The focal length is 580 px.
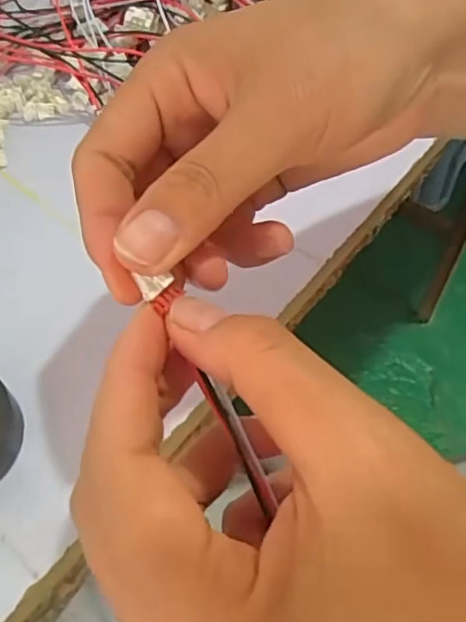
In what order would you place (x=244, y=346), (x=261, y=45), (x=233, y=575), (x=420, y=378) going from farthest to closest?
1. (x=420, y=378)
2. (x=261, y=45)
3. (x=244, y=346)
4. (x=233, y=575)

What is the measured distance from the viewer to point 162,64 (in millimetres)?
169

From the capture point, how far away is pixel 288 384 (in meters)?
0.138

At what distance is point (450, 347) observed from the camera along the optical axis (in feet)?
3.697

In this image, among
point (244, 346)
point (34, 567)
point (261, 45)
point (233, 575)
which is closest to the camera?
point (233, 575)

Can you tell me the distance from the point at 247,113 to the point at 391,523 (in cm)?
10.3

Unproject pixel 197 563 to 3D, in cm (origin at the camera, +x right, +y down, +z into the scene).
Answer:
(-0.7, 5.0, 12.1)

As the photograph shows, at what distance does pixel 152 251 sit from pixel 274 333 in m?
0.038

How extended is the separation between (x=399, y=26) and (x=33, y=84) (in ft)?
0.884

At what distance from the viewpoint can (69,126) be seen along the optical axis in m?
0.345

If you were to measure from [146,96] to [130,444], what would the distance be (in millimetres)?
102

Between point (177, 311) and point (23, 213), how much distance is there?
186mm

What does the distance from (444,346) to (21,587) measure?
3.389 feet

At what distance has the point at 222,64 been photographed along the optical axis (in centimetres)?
16.7

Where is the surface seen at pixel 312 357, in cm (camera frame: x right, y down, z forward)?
(1.8, 1.1, 14.2)

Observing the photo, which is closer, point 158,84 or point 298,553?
point 298,553

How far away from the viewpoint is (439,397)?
1.092m

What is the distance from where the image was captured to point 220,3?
35.0 cm

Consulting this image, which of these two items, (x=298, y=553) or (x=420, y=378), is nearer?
(x=298, y=553)

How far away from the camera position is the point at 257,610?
0.383ft

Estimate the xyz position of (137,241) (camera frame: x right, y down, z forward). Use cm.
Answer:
(-2.6, -1.8, 15.1)

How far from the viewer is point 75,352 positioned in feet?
0.792

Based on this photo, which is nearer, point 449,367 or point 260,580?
point 260,580
